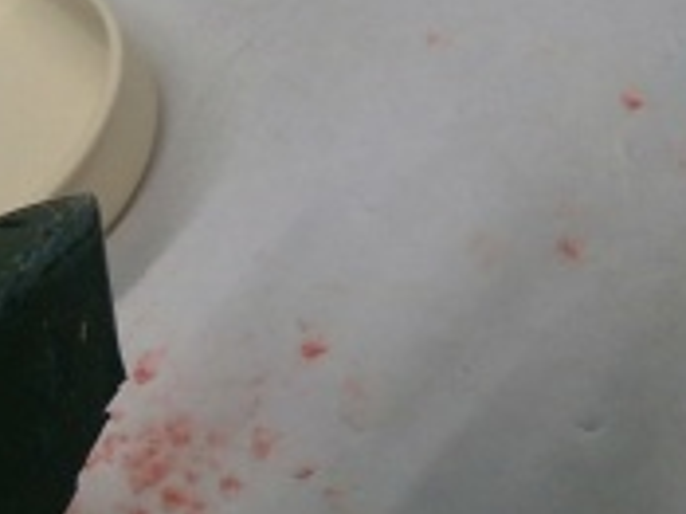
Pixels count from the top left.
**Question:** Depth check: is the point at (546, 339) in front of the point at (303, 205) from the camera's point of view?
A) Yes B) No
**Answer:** A

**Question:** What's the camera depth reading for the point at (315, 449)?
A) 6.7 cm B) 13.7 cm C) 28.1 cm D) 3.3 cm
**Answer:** B

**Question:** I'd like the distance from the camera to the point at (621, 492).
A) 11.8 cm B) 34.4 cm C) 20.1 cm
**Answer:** A

